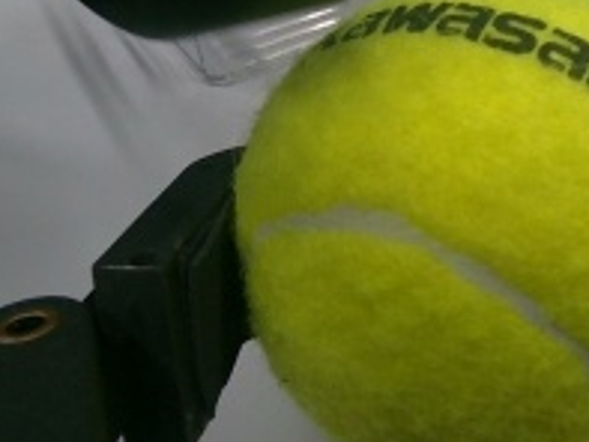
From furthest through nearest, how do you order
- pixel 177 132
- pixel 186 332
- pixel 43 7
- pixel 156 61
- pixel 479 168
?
pixel 43 7 → pixel 156 61 → pixel 177 132 → pixel 186 332 → pixel 479 168

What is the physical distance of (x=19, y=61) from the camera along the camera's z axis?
28.5 centimetres

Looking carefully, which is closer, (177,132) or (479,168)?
(479,168)

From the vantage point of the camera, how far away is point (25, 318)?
71 mm

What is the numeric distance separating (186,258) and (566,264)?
0.040 meters

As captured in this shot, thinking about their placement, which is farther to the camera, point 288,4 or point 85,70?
point 85,70

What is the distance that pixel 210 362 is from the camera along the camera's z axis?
76mm

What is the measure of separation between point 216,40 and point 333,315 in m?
0.233

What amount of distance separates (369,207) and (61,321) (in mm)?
36

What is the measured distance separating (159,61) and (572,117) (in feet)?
0.804

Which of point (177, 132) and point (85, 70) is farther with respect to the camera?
point (85, 70)

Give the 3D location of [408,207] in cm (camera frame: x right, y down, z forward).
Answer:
(0.9, -0.1, 4.9)

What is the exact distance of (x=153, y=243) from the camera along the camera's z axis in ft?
0.239

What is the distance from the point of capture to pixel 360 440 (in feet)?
0.202

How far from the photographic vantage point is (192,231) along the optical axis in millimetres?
75

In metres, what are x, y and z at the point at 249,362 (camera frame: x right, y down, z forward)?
(-0.010, 0.033, 0.161)

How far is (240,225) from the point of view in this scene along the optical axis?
0.066 metres

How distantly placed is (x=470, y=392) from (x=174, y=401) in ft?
0.107

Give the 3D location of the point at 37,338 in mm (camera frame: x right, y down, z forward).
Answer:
(-23, 11, 68)

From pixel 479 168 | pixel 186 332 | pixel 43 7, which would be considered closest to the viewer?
pixel 479 168

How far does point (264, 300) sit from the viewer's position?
0.205 feet

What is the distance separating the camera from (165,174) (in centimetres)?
22.0
